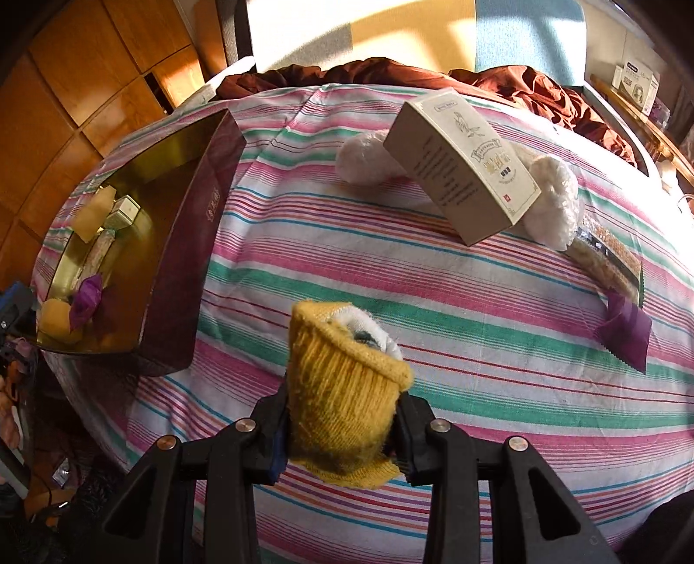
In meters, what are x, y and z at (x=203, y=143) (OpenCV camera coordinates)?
(-0.170, -0.172, 0.261)

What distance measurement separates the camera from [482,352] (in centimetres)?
12.1

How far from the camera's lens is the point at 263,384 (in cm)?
12.8

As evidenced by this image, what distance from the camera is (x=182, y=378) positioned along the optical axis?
0.137 m

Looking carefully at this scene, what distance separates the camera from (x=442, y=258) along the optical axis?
150mm

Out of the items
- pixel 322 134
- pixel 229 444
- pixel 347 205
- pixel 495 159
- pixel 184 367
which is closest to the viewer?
pixel 229 444

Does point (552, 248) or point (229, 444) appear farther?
point (552, 248)

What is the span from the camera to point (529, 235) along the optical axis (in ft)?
0.485

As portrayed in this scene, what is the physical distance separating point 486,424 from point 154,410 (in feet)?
0.650

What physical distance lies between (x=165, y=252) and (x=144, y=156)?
0.268 m

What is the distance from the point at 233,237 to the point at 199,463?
15.8 cm

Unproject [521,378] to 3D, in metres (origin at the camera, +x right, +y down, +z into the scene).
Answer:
(0.090, 0.048, 0.111)

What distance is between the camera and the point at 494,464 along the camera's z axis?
2.28 inches

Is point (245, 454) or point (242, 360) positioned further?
point (242, 360)

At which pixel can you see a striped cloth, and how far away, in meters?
(435,277), 0.144 meters

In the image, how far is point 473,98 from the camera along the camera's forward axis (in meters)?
0.249

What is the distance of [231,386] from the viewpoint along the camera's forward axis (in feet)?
0.424

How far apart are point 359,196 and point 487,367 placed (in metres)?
0.134
